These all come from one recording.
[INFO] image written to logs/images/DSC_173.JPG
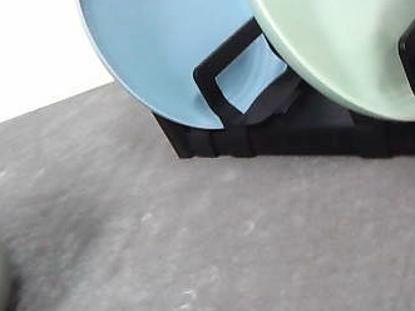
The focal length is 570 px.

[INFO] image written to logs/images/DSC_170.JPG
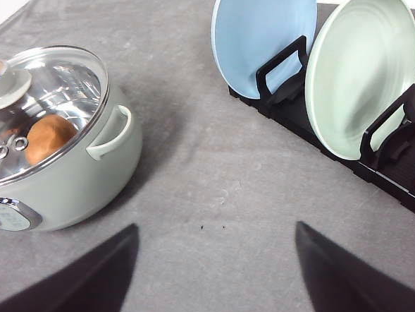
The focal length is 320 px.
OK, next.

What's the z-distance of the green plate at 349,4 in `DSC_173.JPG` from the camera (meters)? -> 0.381 meters.
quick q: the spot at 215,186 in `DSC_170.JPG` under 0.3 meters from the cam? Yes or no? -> No.
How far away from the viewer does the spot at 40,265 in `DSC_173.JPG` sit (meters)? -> 0.471 meters.
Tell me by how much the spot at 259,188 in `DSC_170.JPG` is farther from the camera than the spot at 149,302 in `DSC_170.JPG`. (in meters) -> 0.062 meters.
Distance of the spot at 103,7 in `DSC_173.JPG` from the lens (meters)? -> 0.456 meters.
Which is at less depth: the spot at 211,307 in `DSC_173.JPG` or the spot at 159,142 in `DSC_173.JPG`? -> The spot at 211,307 in `DSC_173.JPG`.
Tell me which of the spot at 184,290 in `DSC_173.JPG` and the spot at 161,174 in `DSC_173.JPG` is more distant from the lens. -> The spot at 161,174 in `DSC_173.JPG`.
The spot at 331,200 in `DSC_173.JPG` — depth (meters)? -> 0.359 meters.
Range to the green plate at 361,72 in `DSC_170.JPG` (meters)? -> 0.406 meters.
